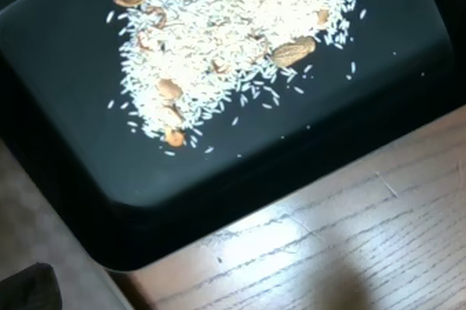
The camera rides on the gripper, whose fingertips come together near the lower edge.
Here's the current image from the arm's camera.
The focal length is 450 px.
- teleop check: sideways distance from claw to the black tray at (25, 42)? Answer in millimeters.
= 156 to the left
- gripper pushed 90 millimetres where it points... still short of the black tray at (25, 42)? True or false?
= True.
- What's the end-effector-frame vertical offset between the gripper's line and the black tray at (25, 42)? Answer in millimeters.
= 13 up
